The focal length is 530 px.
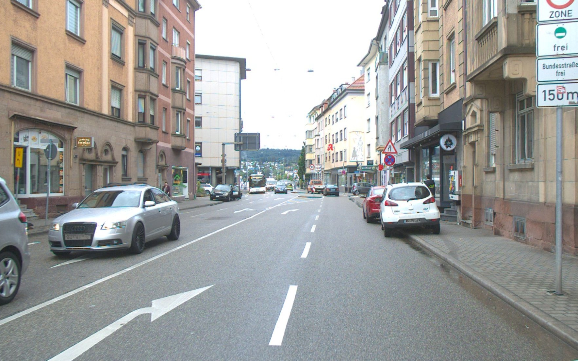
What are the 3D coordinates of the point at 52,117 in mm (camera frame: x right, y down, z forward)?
(-10274, -2596, 23010)

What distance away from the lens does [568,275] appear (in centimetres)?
842

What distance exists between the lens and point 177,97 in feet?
133

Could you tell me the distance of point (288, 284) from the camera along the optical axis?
8.10 meters

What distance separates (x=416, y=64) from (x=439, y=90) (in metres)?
2.41

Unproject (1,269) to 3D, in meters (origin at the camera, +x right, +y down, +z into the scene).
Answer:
(-3.55, 1.04, 6.56)

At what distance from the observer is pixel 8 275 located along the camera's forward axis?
6671mm

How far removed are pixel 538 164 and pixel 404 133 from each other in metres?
20.8

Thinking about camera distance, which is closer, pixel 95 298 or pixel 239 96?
pixel 95 298

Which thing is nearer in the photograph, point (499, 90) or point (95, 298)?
point (95, 298)

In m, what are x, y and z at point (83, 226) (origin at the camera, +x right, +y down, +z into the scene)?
(-4.20, 0.89, 10.85)

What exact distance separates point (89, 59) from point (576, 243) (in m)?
23.6

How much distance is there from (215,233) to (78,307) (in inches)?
400

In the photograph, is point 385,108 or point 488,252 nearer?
point 488,252

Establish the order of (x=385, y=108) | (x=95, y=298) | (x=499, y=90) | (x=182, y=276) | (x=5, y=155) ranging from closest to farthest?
(x=95, y=298), (x=182, y=276), (x=499, y=90), (x=5, y=155), (x=385, y=108)

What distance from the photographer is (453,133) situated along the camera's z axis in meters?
20.3

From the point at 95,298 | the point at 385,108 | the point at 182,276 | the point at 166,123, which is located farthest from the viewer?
the point at 385,108

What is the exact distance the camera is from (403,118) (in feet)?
108

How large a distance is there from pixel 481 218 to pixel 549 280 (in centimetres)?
914

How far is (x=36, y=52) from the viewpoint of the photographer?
2172cm

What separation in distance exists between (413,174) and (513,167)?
64.8ft

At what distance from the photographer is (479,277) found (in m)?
8.58

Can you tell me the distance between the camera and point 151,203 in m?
12.3
